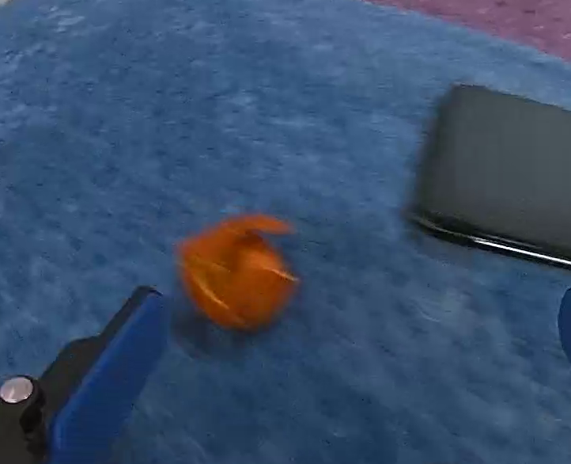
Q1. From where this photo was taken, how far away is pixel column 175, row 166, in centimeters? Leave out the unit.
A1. 20.4

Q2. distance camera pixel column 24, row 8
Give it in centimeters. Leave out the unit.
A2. 29.4

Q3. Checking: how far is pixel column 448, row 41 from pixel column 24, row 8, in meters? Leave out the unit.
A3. 0.297

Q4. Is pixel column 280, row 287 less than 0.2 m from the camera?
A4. yes

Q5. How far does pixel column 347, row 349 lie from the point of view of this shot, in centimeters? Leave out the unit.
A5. 15.6

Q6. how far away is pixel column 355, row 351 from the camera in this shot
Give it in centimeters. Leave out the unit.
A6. 15.5

